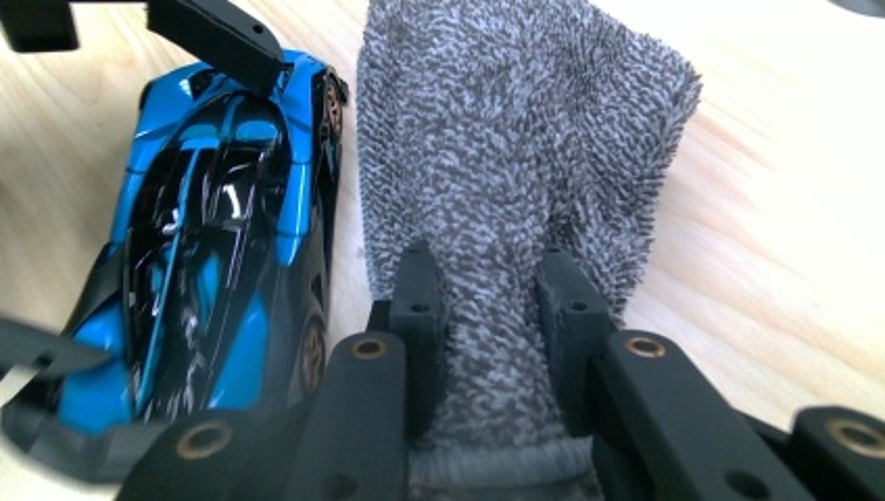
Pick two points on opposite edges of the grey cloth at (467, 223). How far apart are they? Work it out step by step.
True span ~ 7.4 cm
Edges: (364, 223), (652, 223)
Span in the image = 652 - 364 = 288 px
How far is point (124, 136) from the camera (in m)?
0.182
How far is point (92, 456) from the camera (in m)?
0.102
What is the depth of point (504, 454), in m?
0.079
